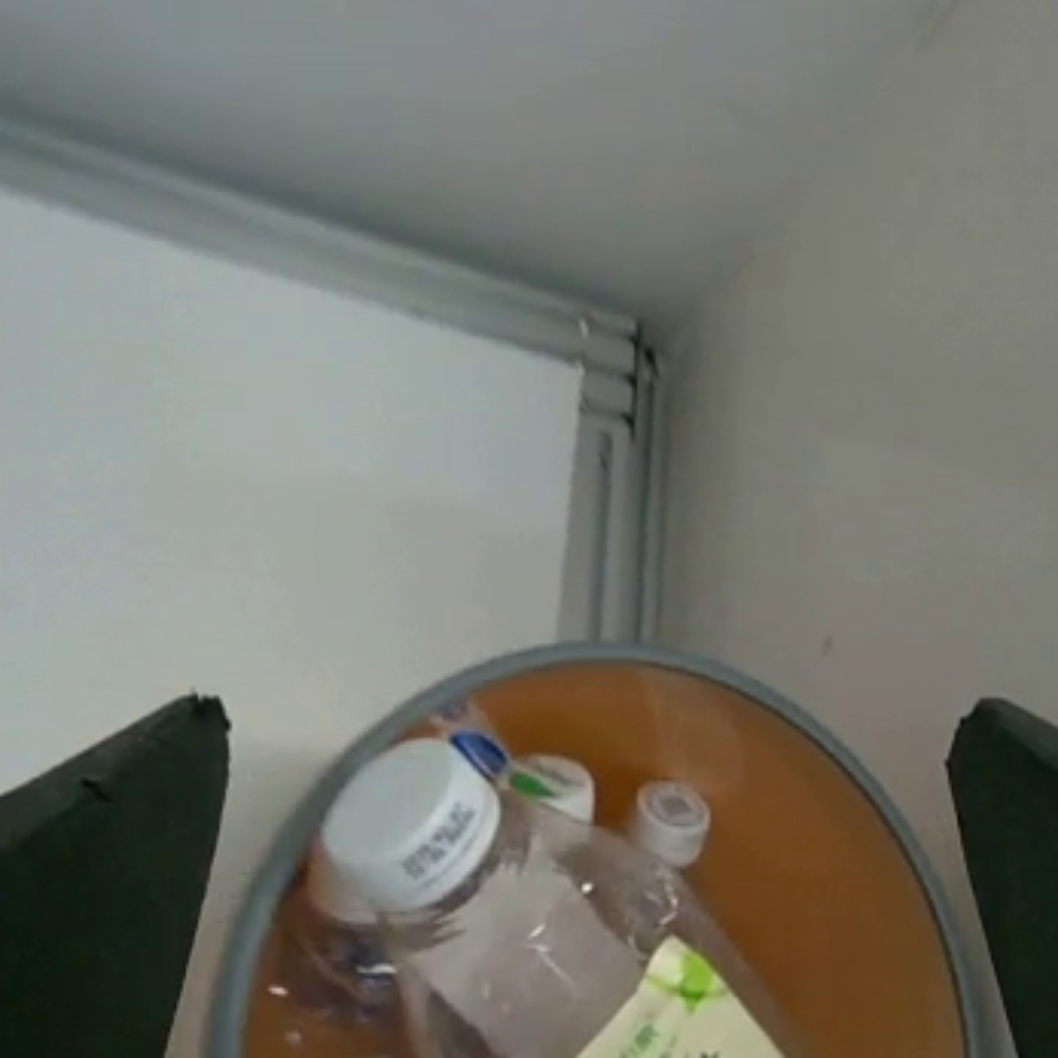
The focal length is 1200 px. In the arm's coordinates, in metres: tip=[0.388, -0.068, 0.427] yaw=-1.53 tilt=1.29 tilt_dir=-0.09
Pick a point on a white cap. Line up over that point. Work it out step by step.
White cap: pixel (416, 821)
Going straight down, the gripper lands at: (285, 900)
Gap right in the image ~ 0.021 m
Gap up in the image ~ 0.013 m
Image right, in the arm's axes = (cos(yaw), sin(yaw)) = (cos(-1.53), sin(-1.53)) = (0.041, -0.999)
Image up, in the arm's axes = (-sin(yaw), cos(yaw)) = (0.999, 0.041)
Move = gap right * image right + gap up * image up = 0.021 * (0.041, -0.999) + 0.013 * (0.999, 0.041) = (0.014, -0.020) m
New position = tip + move = (0.388, -0.068) + (0.014, -0.020) = (0.402, -0.088) m
Distance to move = sqrt(0.014**2 + (-0.020)**2) = 0.024 m
Lined up before moving (within 0.02 m)? 0.024 >= 0.02, so no
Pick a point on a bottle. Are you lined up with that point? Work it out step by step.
Bottle: pixel (583, 1013)
Going straight down, the gripper lands at: (285, 900)
Gap right in the image ~ 0.069 m
Gap up in the image ~ -0.029 m
Image right, in the arm's axes = (cos(yaw), sin(yaw)) = (cos(-1.53), sin(-1.53)) = (0.041, -0.999)
Image up, in the arm's axes = (-sin(yaw), cos(yaw)) = (0.999, 0.041)
Move = gap right * image right + gap up * image up = 0.069 * (0.041, -0.999) + (-0.029) * (0.999, 0.041) = (-0.026, -0.070) m
New position = tip + move = (0.388, -0.068) + (-0.026, -0.070) = (0.362, -0.138) m
Distance to move = sqrt((-0.026)**2 + (-0.070)**2) = 0.075 m
Lined up (within 0.02 m)? 0.075 >= 0.02, so no
